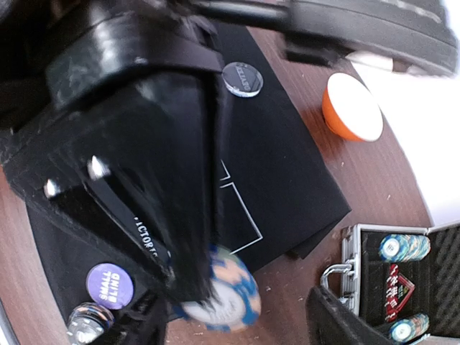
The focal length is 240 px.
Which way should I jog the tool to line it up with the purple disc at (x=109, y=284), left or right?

left

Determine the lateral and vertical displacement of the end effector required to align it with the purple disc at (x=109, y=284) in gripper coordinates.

left 119 mm, down 89 mm

